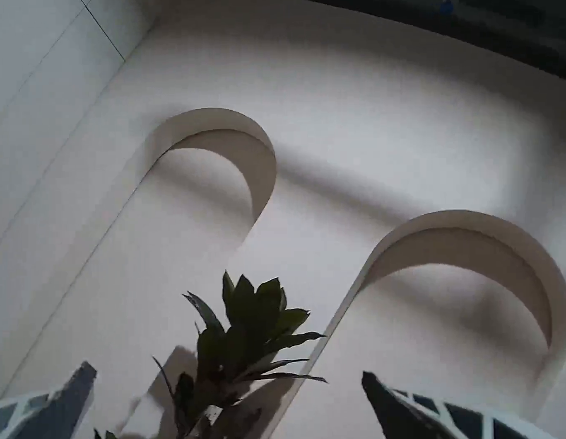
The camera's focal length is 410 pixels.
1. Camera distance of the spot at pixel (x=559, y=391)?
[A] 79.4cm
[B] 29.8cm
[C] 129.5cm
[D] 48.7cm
C
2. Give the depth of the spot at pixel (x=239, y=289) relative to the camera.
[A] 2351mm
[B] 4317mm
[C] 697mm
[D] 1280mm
D
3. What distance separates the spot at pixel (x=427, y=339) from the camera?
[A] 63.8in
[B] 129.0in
A
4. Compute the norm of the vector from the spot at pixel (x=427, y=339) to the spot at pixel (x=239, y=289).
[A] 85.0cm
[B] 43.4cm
A
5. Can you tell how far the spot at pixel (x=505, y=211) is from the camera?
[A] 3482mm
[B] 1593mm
B
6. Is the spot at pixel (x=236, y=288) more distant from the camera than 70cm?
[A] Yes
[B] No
A
